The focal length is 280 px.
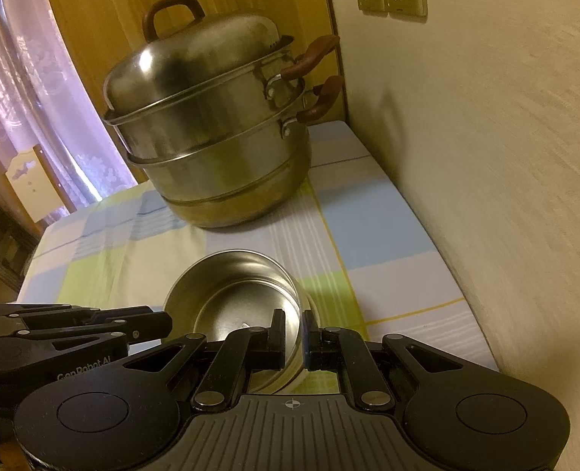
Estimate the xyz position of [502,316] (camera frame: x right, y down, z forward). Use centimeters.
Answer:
(20.8, 7.6, 21.0)

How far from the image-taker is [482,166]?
0.679ft

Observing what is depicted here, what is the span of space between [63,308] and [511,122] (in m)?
0.343

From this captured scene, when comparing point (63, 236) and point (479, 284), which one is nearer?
point (479, 284)

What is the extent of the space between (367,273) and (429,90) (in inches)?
8.82

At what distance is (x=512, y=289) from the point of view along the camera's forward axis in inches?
7.60

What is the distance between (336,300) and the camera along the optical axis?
1.019ft

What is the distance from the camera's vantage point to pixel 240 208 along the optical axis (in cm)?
38.1

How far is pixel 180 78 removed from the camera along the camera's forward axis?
254 millimetres

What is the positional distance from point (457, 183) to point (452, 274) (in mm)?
112

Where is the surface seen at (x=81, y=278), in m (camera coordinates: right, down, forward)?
(-0.405, 0.079, 0.436)

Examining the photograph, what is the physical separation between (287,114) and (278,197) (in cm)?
11.9

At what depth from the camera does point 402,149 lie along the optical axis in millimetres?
375

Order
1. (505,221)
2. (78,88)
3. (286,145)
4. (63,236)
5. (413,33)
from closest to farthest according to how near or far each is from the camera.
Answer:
1. (505,221)
2. (413,33)
3. (286,145)
4. (63,236)
5. (78,88)

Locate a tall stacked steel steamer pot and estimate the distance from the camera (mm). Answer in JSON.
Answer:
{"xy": [224, 165], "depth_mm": 329}

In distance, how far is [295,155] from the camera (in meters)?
0.384

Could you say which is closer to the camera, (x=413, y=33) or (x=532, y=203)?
(x=532, y=203)

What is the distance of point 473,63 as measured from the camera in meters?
0.164
